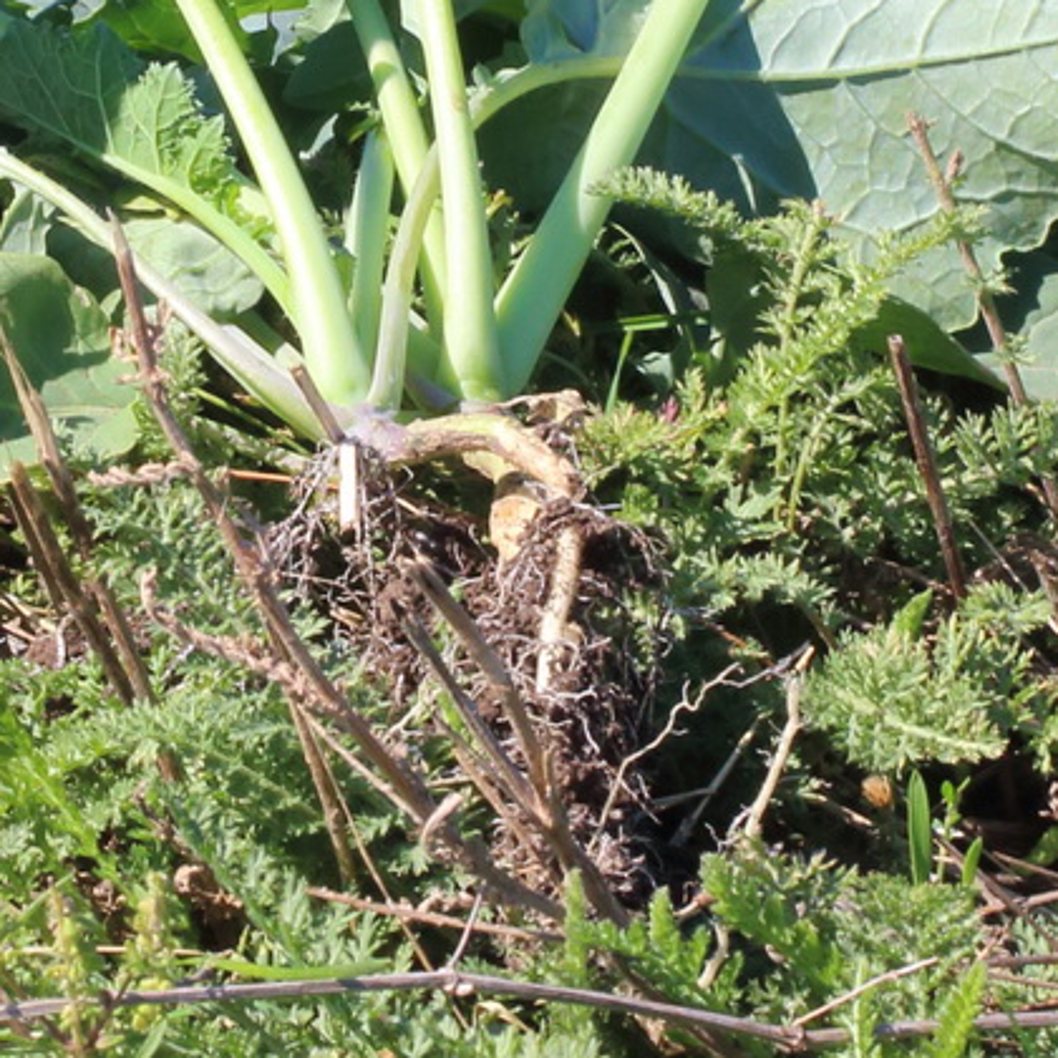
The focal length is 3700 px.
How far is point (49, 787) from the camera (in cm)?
54.1
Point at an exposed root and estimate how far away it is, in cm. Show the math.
Location: (500, 628)
Endpoints: (384, 421), (643, 893)
Span in pixels = √((643 − 384)² + (893 − 421)²) = 538 px
True span ≈ 8.2 cm
Distance from the camera = focal length × true span ÷ span in pixels = 3700 × 8.2 ÷ 538 = 56.4 cm
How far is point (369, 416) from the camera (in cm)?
59.0
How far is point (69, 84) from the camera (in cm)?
64.2
